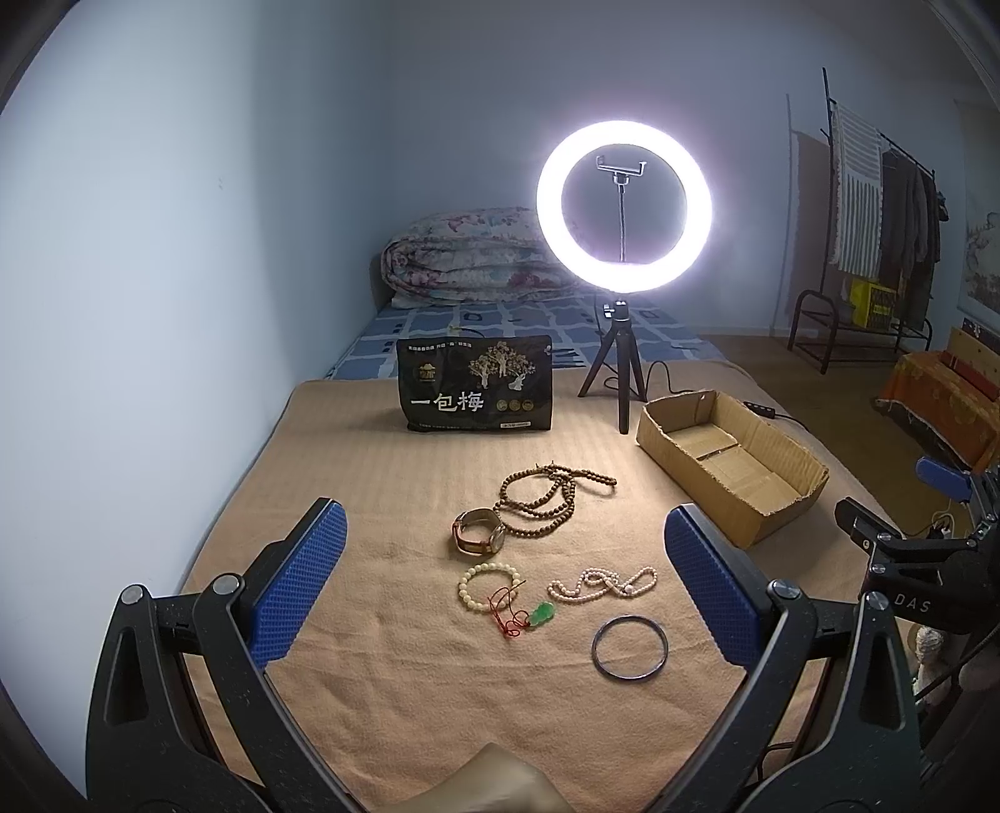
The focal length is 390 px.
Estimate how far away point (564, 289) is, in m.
1.32
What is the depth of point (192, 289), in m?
0.38
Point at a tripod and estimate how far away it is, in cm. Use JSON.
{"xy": [626, 351], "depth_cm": 57.9}
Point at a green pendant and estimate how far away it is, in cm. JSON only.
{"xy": [543, 611], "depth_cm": 31.9}
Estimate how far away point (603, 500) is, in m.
0.45
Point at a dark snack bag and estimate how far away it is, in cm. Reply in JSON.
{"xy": [463, 382], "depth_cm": 57.4}
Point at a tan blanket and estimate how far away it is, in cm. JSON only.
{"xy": [400, 681], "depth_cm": 25.3}
